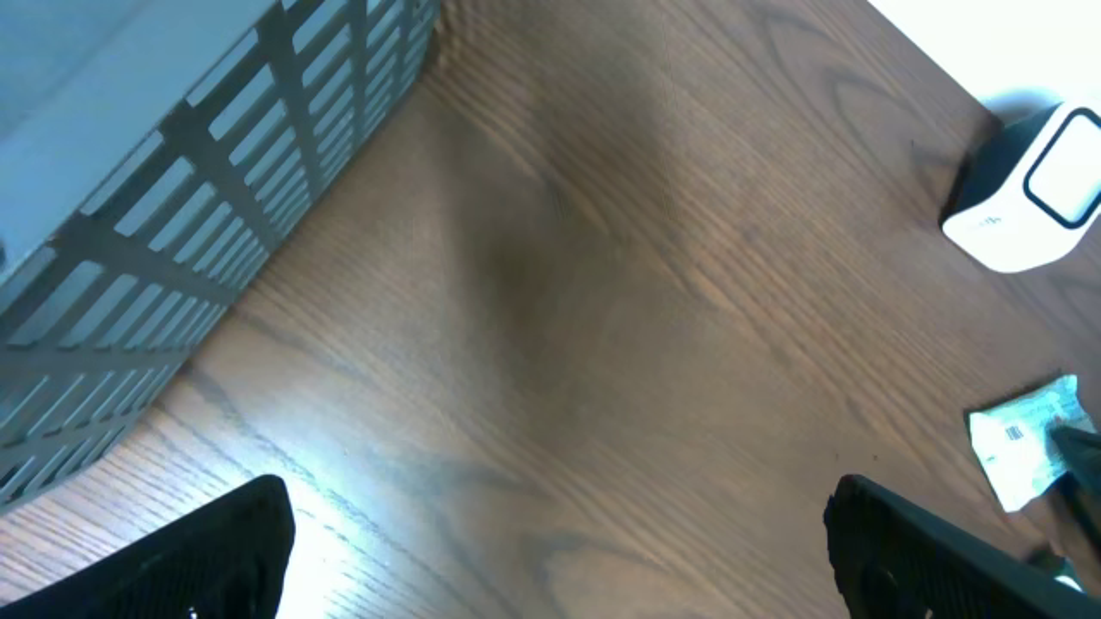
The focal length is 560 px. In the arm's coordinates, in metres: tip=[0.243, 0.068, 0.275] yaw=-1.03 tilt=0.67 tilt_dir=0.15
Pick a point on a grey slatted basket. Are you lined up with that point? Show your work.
Grey slatted basket: pixel (116, 298)
Going straight down, the gripper lands at: (425, 425)
Gap right in the picture: about -0.114 m
Gap up in the picture: about 0.050 m
Picture right, in the arm's axes = (cos(yaw), sin(yaw)) = (cos(-1.03), sin(-1.03)) = (0.515, -0.857)
Picture up, in the arm's axes = (-sin(yaw), cos(yaw)) = (0.857, 0.515)
Move = gap right * picture right + gap up * picture up = -0.114 * (0.515, -0.857) + 0.050 * (0.857, 0.515) = (-0.016, 0.123) m
New position = tip + move = (0.243, 0.068) + (-0.016, 0.123) = (0.227, 0.191) m
Distance to move = sqrt((-0.016)^2 + 0.123^2) = 0.124 m
Lined up (within 0.02 m)? 0.124 >= 0.02, so no
